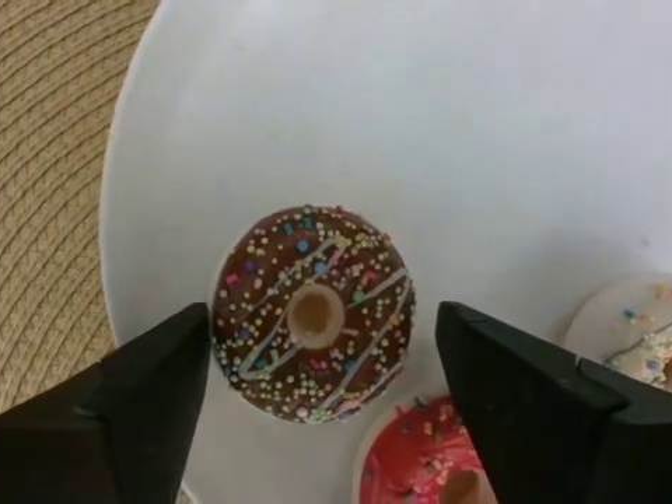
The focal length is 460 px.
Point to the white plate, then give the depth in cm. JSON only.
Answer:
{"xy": [434, 114], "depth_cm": 12.8}

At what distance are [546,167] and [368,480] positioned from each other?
9.6 centimetres

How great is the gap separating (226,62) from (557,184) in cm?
9.5

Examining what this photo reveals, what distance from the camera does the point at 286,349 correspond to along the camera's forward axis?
9.5 centimetres

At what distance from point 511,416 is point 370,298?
0.111ft

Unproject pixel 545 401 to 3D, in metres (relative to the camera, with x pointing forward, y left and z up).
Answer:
(0.073, -0.032, -0.023)

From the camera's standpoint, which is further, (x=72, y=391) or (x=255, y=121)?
(x=255, y=121)

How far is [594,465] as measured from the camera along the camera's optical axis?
64 millimetres

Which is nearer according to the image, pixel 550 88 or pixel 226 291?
pixel 226 291

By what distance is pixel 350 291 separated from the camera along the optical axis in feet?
0.317

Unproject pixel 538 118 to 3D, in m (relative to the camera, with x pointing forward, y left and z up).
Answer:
(0.132, -0.056, 0.037)

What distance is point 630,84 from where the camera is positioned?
0.445 feet

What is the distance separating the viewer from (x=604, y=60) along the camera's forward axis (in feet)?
0.442

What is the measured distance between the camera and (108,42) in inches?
4.56

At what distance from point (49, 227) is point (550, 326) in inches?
5.40

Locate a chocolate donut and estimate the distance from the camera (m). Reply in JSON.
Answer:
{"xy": [315, 311], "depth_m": 0.096}

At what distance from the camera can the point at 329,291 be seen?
96 millimetres

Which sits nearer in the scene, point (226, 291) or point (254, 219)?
point (226, 291)

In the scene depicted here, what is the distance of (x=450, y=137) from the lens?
12.8 cm
